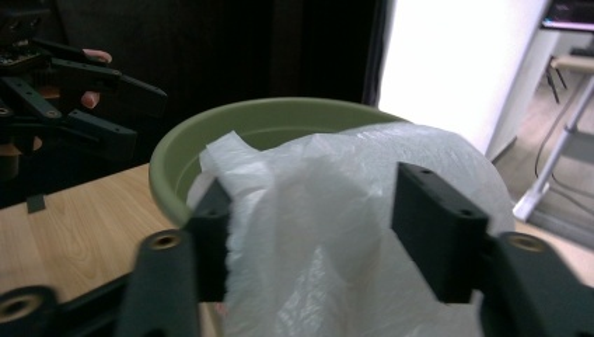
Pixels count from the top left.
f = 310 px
Which one is more in the foreground, the pot at pixel 210,127 or the spot at 170,51?
a) the spot at 170,51
b) the pot at pixel 210,127

b

Along the viewing direction, how far away is the spot at 555,242?
a) 43 centimetres
b) 16 centimetres
c) 27 centimetres

a

How far does the spot at 94,252 lie from the point of view of this shot?
a) 66 centimetres
b) 23 centimetres
c) 39 centimetres
d) 114 centimetres

c

Find the depth of the spot at 488,76.
a) 150 centimetres
b) 261 centimetres

a

Please tell me the depth of the spot at 399,52 as seen from the camera.
a) 172 centimetres
b) 100 centimetres

a

Calculate the distance from the spot at 488,76 to the pot at pixel 210,127.
a) 166 centimetres
b) 345 centimetres
c) 80 centimetres

a

distance camera the spot at 583,135
a) 139 centimetres
b) 37 centimetres
c) 57 centimetres
d) 90 centimetres

a

I want to know how far the spot at 170,51 is from the spot at 94,252.
a) 99 centimetres
b) 210 centimetres

a

